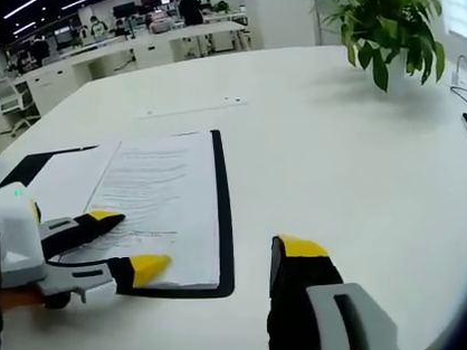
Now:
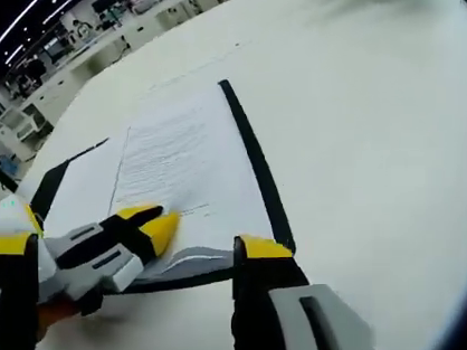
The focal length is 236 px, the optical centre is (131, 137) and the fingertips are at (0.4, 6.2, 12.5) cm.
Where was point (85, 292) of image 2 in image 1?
[56, 292]
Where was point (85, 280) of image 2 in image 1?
[60, 282]
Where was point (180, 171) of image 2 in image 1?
[156, 199]
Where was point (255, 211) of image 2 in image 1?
[211, 253]
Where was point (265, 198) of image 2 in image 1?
[221, 246]
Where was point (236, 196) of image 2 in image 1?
[199, 235]
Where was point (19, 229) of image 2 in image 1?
[15, 218]
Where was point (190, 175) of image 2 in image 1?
[165, 205]
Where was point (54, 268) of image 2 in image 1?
[41, 259]
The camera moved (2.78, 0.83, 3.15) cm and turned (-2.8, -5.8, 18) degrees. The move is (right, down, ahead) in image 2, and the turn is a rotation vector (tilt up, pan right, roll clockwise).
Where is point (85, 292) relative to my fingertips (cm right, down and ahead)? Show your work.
In image 1: (56, 292)
Lens distortion: too large to triangulate
Depth by eye: about 14.2 cm
Right of the camera: about -3.3 cm
Down from the camera: about 11.2 cm
From the fingertips = (right, down, depth) - fingertips = (-3.3, 11.2, 14.2) - (0.4, 6.2, 12.5) = (-3.7, 5.0, 1.7) cm
Between the fingers? no
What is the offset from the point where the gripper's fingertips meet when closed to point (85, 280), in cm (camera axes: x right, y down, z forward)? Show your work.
In image 1: (60, 282)
Lens distortion: large, but it mostly cancels out here
Without the rotation = (60, 282) rotated by (2.8, 5.8, -18) degrees = (131, 275)
Disparity in x = 131 - 85 = 46 px
Pixels from centre = 131 - 131 = 0 px
Depth = (focal length * move right - pixels from centre * move ahead) / disparity = (236 * 2.78 - 0 * 3.15) / 46 = (656.08 - 0) / 46 = 656.08 / 46 = 14.3 cm
Right of the camera: about -3.2 cm
Down from the camera: about 10.1 cm
From the fingertips = (right, down, depth) - fingertips = (-3.2, 10.1, 14.3) - (0.4, 6.2, 12.5) = (-3.6, 3.9, 1.8) cm
Between the fingers? no
